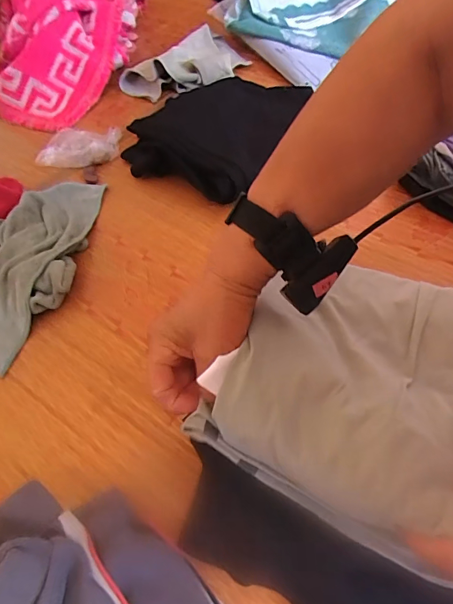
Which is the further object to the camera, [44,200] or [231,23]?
[231,23]

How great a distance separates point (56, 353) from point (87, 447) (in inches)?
4.62

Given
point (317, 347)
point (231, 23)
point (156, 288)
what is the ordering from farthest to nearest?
point (231, 23), point (156, 288), point (317, 347)

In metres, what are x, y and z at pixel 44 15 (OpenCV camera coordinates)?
(-0.350, -0.550, 0.738)

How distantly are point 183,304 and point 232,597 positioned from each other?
0.23 meters

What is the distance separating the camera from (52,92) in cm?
75.8

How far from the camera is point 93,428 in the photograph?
1.267 ft

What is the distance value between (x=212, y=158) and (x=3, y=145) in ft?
1.35

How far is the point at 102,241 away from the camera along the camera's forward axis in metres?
0.54

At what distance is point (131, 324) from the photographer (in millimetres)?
456

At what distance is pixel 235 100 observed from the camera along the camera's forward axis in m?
0.70

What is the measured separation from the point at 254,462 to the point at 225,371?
7.3 centimetres

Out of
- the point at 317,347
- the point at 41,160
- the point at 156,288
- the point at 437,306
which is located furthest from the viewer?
the point at 41,160

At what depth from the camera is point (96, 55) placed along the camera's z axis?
756mm

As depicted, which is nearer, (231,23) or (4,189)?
(4,189)

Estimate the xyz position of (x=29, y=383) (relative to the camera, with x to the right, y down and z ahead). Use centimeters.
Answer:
(-21.2, 8.8, 41.5)

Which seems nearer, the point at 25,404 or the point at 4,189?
the point at 25,404

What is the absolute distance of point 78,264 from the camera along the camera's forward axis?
0.51m

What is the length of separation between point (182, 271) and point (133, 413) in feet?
0.62

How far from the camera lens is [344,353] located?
0.34m

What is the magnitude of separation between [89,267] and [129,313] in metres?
0.10

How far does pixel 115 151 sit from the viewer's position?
65.1cm

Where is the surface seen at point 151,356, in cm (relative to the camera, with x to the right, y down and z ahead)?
(-5.8, 4.2, 29.6)
